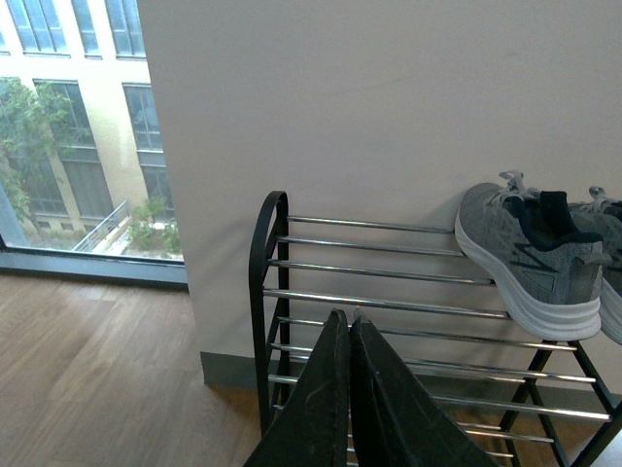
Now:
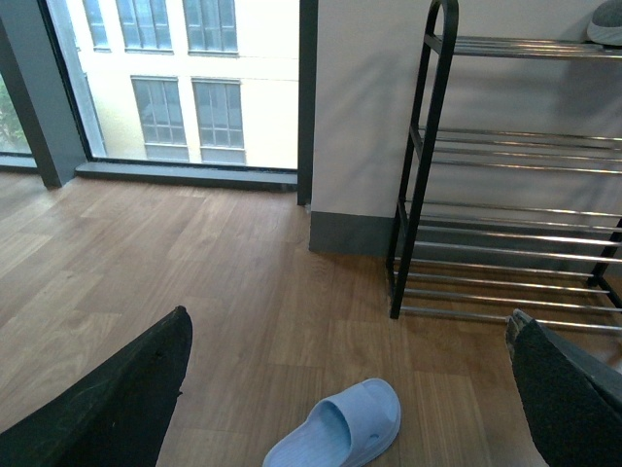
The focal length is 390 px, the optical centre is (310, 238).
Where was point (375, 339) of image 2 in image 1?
hidden
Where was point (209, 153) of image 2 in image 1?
hidden
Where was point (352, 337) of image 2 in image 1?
hidden
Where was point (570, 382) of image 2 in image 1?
on the gripper
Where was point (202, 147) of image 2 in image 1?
hidden
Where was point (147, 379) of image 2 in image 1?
on the gripper
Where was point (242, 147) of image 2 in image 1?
hidden
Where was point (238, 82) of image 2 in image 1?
hidden
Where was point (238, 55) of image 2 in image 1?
hidden
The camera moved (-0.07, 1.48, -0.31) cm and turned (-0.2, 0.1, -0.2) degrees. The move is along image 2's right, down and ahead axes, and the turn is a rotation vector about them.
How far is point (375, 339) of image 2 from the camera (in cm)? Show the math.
Same point in image 1: hidden, so can't triangulate
Depth ~ 74.7 cm
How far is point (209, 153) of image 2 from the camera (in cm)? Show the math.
Same point in image 1: hidden, so can't triangulate
Depth ~ 151.1 cm
